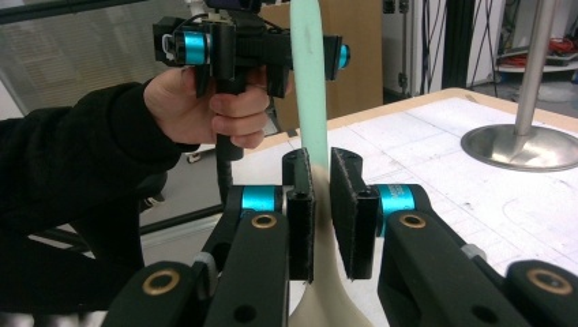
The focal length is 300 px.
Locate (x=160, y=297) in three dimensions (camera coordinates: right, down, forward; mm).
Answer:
(-22, 23, 50)

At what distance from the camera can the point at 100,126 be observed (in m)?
0.30

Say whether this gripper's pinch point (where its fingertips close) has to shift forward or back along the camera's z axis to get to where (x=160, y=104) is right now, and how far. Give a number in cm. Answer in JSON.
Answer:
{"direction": "forward", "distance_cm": 17.4}

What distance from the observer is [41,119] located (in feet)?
1.06

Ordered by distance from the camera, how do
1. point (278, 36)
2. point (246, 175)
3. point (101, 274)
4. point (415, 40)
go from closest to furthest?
point (278, 36) → point (101, 274) → point (246, 175) → point (415, 40)

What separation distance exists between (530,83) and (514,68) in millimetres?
2583

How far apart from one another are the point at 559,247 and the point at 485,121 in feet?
1.00

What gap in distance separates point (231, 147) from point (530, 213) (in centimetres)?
32.6

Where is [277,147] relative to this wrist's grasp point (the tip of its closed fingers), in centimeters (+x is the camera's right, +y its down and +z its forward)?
(-3.1, -3.6, 46.7)

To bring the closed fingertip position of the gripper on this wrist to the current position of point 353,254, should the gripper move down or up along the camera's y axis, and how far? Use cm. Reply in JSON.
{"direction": "down", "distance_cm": 1.7}

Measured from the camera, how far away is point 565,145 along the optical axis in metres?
0.40

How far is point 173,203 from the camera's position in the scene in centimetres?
174.6

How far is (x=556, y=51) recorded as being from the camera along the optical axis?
2.33 m

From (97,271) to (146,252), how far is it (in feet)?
3.67

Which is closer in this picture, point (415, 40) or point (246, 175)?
point (246, 175)

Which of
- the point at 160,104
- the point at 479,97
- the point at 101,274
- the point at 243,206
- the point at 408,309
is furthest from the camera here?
the point at 479,97

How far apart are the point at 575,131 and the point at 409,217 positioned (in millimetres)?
555

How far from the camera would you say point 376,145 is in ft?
1.69

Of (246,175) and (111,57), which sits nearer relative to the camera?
(246,175)

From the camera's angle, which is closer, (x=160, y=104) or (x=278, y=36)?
(x=278, y=36)

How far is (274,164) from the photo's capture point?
1.704 ft

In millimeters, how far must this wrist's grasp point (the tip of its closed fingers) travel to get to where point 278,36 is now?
135

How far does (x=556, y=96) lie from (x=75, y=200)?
2826 millimetres

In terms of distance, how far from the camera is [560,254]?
267 millimetres

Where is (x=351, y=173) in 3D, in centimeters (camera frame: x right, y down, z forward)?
(1.7, 0.3, 8.3)

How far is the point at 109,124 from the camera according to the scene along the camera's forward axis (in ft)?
1.00

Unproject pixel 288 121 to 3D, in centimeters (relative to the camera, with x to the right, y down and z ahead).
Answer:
(-0.4, -28.2, 204.1)
